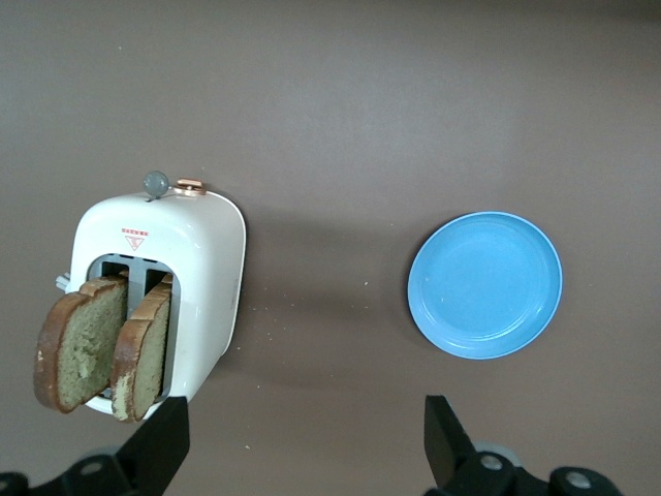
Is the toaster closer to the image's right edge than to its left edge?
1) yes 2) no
2)
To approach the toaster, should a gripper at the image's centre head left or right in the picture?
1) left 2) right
1)
